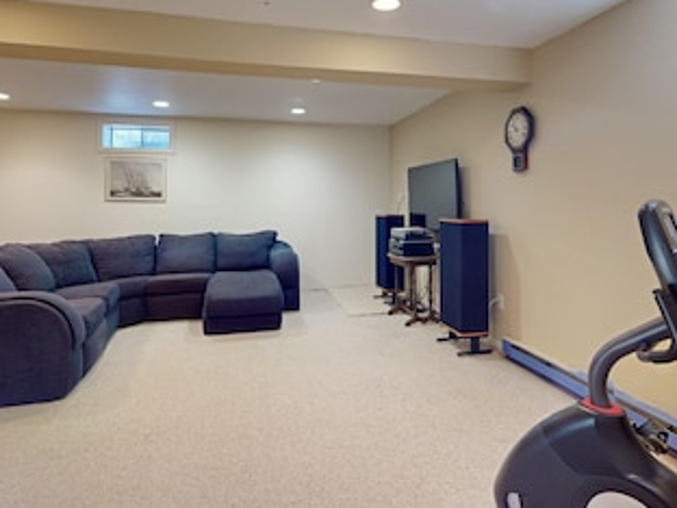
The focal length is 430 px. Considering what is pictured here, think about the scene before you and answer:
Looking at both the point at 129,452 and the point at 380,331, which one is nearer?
the point at 129,452

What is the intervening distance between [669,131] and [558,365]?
64.2 inches

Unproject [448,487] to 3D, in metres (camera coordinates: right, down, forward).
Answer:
(0.45, 0.97, 2.06)

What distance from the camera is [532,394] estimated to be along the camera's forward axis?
3014mm

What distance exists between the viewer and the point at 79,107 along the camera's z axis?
14.5 feet

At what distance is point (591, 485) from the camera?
1495 mm

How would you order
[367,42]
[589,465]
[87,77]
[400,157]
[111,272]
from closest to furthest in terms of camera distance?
[589,465]
[367,42]
[87,77]
[111,272]
[400,157]

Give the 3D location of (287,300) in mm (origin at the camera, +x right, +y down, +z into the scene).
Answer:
(-605, 437, 4772)

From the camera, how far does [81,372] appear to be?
293 cm

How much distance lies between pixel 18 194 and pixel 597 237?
569 cm

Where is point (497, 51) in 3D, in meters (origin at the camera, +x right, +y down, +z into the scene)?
(1.11, -1.48, 2.94)

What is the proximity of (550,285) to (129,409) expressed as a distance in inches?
112

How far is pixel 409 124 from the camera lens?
5254 millimetres

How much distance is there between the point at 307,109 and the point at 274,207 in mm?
1437

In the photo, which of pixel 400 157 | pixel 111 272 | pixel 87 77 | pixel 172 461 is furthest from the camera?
pixel 400 157

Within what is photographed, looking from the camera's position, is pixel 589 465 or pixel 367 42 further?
pixel 367 42

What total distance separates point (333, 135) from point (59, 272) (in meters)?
3.62

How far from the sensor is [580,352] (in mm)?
2933

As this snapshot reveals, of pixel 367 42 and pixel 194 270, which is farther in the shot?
pixel 194 270

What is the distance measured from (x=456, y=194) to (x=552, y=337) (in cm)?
145

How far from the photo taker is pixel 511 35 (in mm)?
2744

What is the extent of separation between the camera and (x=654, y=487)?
4.59ft

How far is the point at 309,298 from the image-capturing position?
5414 millimetres
